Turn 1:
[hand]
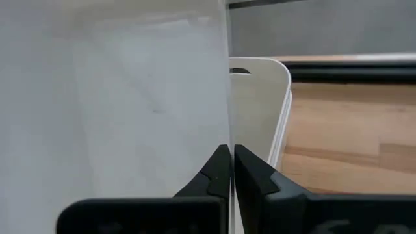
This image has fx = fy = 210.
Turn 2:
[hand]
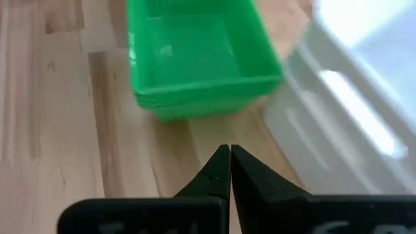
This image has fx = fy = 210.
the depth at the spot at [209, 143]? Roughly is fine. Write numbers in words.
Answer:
twenty-one centimetres
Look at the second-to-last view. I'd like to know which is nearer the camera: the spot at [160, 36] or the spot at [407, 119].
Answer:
the spot at [160, 36]
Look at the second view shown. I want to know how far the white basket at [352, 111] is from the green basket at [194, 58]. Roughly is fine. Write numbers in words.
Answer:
eighteen centimetres
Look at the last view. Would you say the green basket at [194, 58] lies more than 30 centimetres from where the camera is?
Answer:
nope
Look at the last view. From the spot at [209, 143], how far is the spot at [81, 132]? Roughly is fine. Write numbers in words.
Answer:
twelve centimetres
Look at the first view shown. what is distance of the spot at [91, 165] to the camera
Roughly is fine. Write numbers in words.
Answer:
nineteen centimetres
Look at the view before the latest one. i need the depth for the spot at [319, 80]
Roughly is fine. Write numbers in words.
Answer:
twenty-six centimetres
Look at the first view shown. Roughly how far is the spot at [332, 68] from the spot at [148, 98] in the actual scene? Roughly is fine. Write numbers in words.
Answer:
twenty-one centimetres
